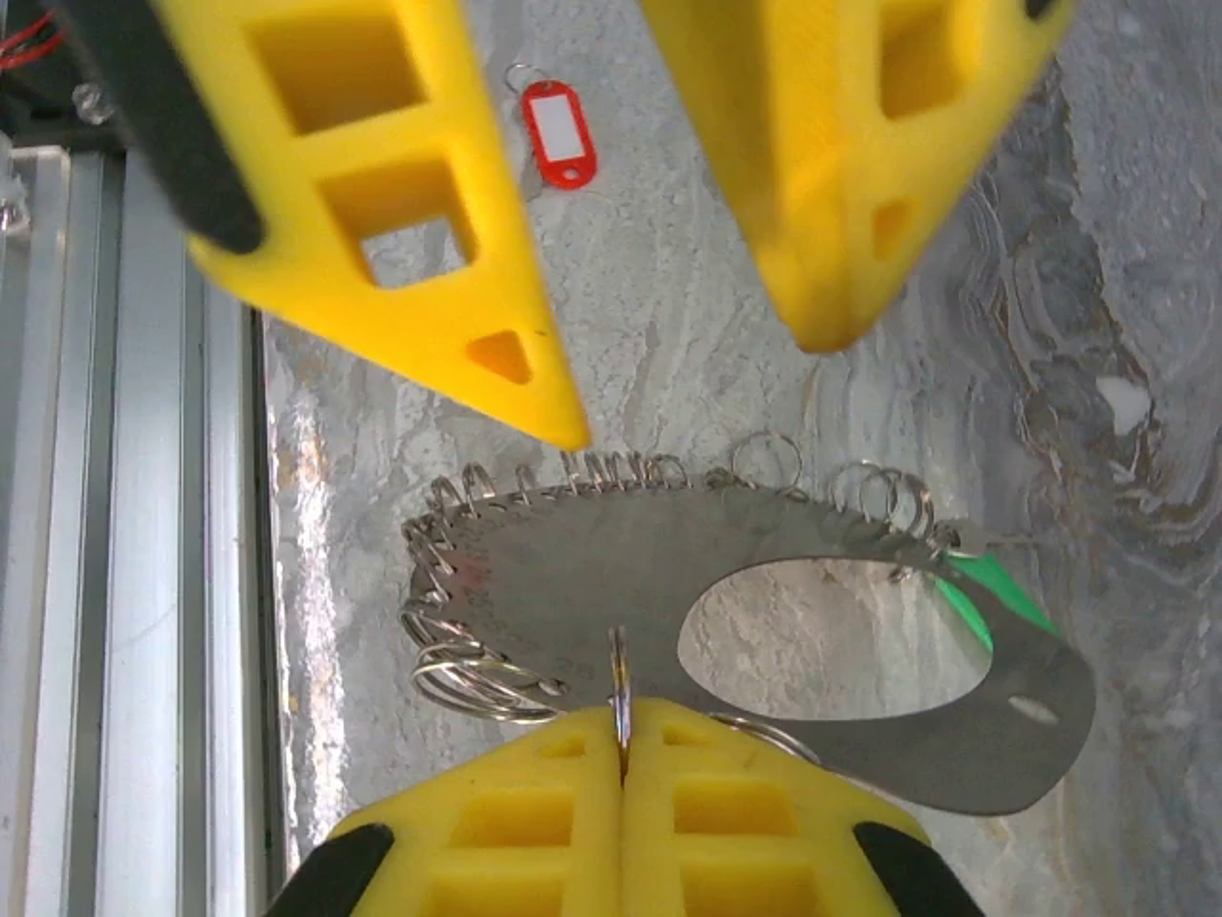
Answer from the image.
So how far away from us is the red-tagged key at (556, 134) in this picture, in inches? 11.1 in.
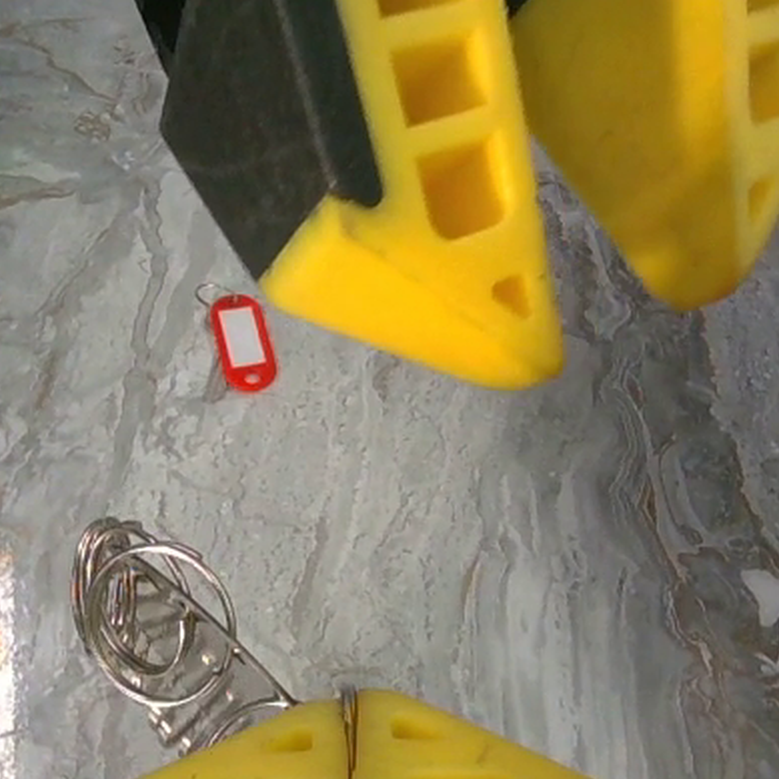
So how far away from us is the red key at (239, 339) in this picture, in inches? 12.9 in.
